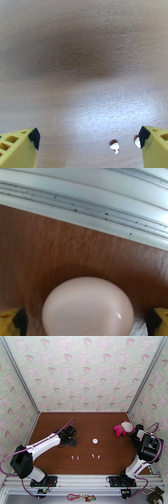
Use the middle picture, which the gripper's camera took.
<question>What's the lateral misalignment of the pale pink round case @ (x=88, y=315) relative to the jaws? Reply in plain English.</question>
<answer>Maybe 0.003 m to the left.</answer>
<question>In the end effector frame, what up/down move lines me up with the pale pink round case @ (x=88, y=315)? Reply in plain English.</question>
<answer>Roughly 0.019 m up.</answer>
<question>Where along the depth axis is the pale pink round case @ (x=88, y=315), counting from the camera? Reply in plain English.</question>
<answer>Roughly 0.071 m from the viewpoint.</answer>
